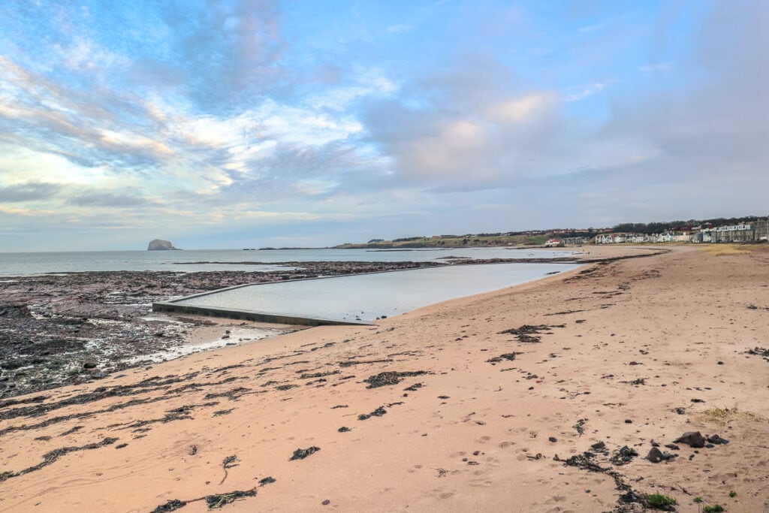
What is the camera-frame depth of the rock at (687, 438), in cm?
372.3
